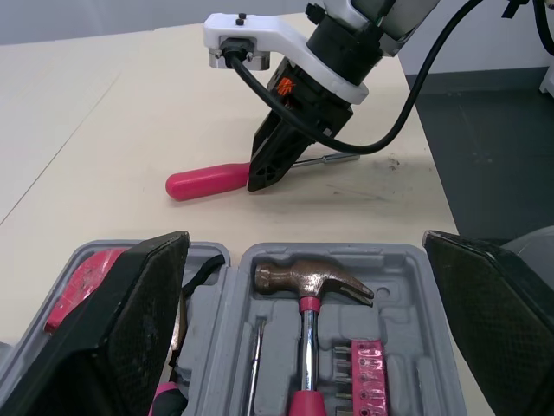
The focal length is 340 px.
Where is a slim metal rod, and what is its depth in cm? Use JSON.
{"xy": [308, 346], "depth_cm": 18.6}
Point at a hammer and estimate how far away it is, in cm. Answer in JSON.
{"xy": [308, 277], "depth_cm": 21.0}
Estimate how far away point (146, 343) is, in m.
0.068
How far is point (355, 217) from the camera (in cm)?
26.7
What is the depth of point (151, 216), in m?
0.294
